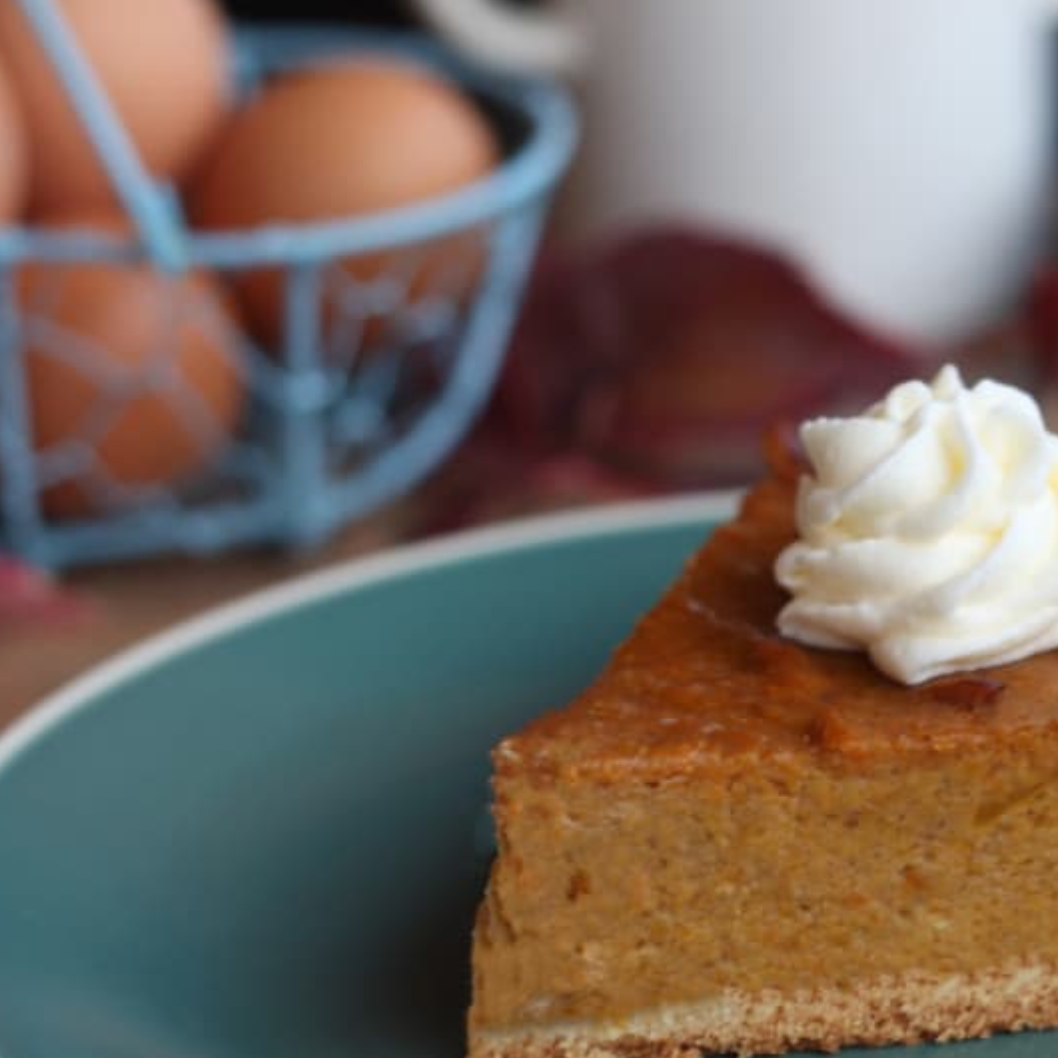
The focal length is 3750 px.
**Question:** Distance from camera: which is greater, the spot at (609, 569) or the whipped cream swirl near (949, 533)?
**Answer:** the spot at (609, 569)

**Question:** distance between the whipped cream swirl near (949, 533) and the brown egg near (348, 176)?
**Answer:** 0.157m

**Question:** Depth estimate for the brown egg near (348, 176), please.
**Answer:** 0.548m

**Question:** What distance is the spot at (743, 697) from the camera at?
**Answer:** 0.428m

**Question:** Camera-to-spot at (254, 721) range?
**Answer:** 0.463m

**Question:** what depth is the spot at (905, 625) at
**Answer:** 0.427m

